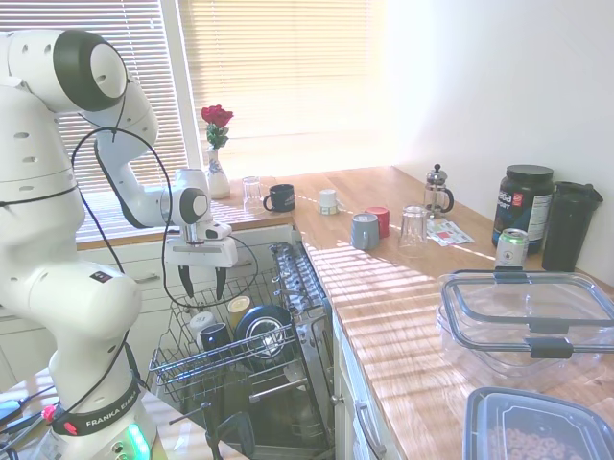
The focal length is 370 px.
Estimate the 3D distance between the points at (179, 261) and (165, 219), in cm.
18.7
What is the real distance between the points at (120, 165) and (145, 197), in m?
0.123
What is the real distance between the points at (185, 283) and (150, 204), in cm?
27.5
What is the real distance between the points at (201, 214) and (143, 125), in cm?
27.3
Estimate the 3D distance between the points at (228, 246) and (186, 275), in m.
0.162
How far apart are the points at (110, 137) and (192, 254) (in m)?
0.403
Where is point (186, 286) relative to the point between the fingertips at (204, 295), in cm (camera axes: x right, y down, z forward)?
-4.8, -2.8, -0.7
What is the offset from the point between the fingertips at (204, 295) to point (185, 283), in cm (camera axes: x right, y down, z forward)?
-5.0, -3.6, -0.9
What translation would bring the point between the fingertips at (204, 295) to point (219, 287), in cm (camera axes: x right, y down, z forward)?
4.7, -2.9, -3.1
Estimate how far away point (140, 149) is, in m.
0.692
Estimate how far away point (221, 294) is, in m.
1.023
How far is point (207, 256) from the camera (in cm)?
98.0
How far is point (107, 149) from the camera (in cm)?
69.6
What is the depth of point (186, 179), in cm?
89.3
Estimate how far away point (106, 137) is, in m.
0.664
